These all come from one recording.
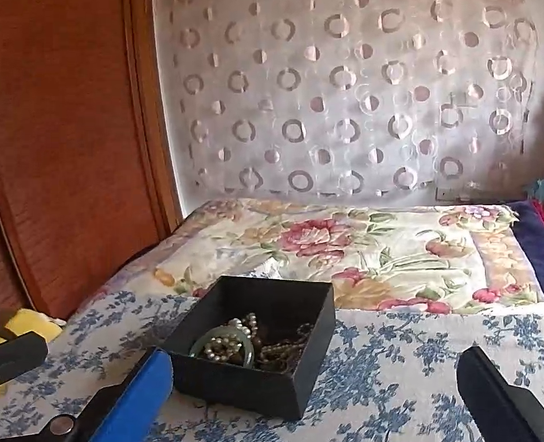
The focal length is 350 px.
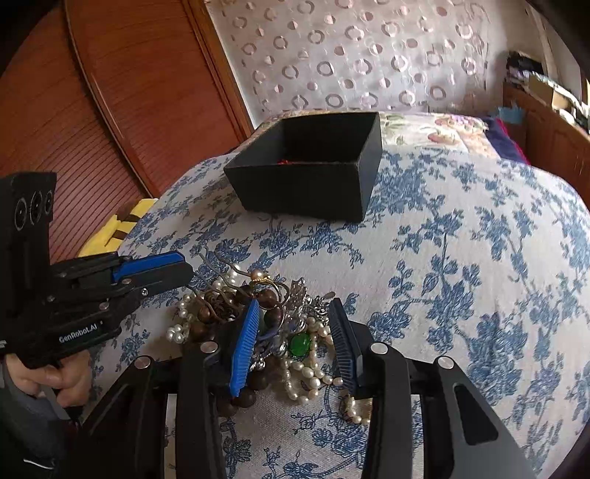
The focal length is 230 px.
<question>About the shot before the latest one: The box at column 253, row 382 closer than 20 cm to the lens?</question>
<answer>no</answer>
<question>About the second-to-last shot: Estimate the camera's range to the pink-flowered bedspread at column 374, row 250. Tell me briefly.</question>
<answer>That's 110.4 cm.</answer>
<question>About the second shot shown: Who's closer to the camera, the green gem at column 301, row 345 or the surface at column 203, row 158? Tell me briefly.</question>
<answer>The green gem at column 301, row 345, I think.</answer>
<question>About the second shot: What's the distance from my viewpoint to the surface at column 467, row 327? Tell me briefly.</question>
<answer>Roughly 10.2 cm.</answer>
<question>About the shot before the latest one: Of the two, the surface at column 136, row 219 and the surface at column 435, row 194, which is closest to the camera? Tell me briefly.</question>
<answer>The surface at column 136, row 219 is in front.</answer>
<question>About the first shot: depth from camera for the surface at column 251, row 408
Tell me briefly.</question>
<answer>26.4 cm, roughly.</answer>
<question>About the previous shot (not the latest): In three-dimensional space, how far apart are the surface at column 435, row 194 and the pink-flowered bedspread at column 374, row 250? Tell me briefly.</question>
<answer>approx 115.2 cm</answer>
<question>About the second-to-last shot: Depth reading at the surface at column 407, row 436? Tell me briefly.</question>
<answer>The depth is 21.6 cm.</answer>
